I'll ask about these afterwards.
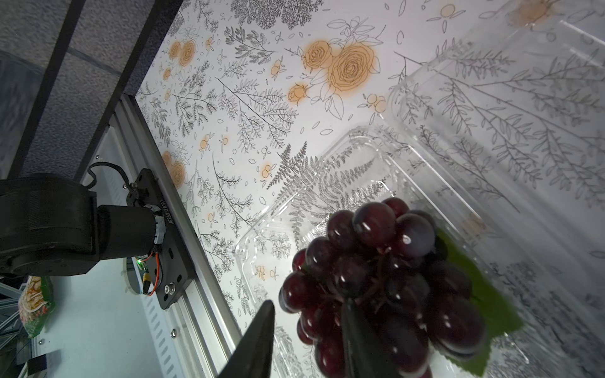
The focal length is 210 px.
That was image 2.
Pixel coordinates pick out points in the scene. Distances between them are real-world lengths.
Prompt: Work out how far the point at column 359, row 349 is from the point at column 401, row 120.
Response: 6.0 inches.

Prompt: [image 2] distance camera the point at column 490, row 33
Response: 5.7 inches.

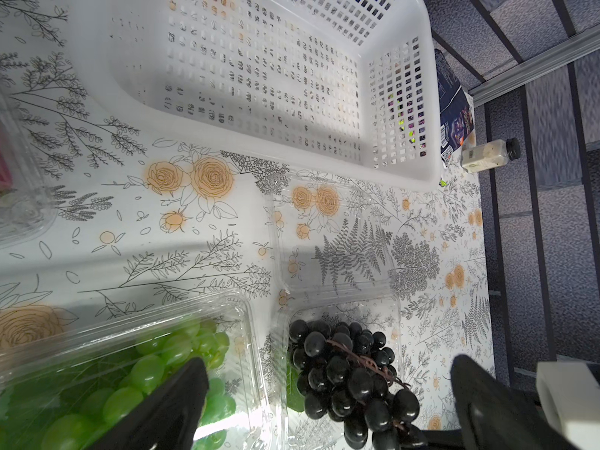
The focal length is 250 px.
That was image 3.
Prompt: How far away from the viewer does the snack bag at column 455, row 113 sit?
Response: 18.1 inches.

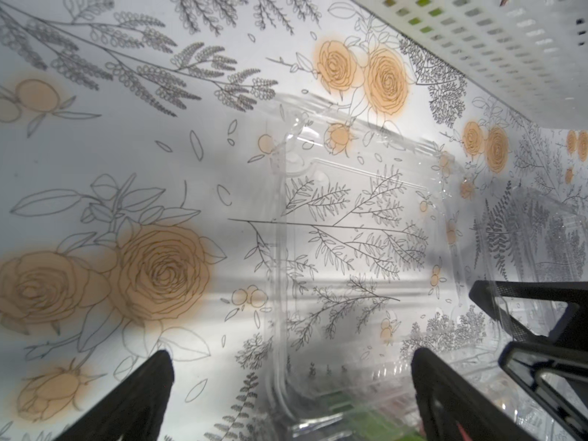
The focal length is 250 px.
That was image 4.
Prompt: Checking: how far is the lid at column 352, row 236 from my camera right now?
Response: 6.4 inches.

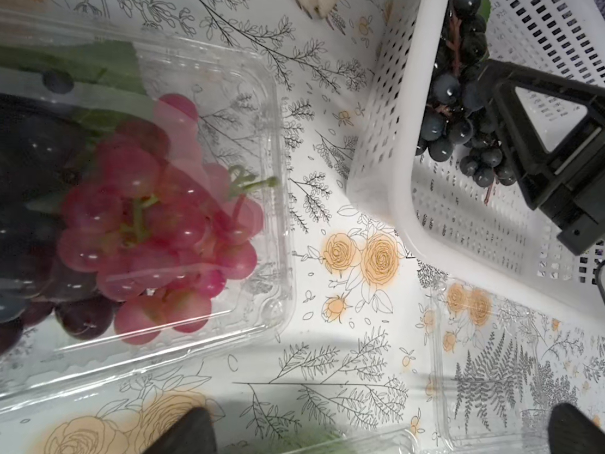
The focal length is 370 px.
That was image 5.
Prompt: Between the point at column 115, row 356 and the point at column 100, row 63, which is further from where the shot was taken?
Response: The point at column 115, row 356.

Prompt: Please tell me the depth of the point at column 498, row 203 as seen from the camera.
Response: 14.5 inches.

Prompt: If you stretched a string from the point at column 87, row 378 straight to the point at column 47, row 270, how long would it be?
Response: 3.6 inches.

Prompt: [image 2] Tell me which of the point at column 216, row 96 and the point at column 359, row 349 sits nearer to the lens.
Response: The point at column 359, row 349.

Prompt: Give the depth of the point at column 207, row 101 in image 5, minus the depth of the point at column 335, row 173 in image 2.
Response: 1.9 inches.

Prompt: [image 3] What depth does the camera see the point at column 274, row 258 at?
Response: 11.6 inches.

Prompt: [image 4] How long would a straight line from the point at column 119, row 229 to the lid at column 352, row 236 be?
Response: 5.0 inches.

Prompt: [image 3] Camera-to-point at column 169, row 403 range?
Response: 3.1 inches.

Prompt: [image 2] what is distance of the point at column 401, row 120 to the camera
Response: 6.5 inches.

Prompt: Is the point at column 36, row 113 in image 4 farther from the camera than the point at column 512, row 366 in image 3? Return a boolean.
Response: False

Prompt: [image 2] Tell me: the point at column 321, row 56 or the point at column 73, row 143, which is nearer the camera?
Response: The point at column 321, row 56.

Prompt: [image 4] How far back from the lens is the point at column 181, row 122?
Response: 4.4 inches.

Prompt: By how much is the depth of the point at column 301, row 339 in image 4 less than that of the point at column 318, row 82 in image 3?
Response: 7.6 inches.

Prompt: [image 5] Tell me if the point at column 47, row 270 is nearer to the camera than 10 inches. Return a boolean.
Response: True

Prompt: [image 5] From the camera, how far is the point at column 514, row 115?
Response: 6.9 inches.

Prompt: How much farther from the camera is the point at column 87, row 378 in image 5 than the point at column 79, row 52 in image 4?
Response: 4.6 inches.

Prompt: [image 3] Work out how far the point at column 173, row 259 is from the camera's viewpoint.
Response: 9.6 inches.

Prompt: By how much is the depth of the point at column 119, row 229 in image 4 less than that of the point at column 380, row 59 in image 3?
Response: 10.6 inches.

